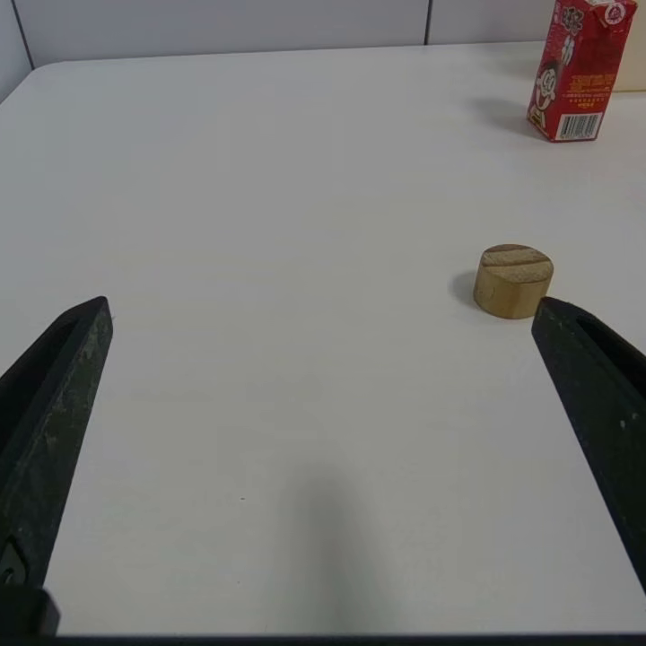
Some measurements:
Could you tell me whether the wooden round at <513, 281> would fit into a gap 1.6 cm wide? no
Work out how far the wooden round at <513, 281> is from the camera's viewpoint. about 25.2 cm
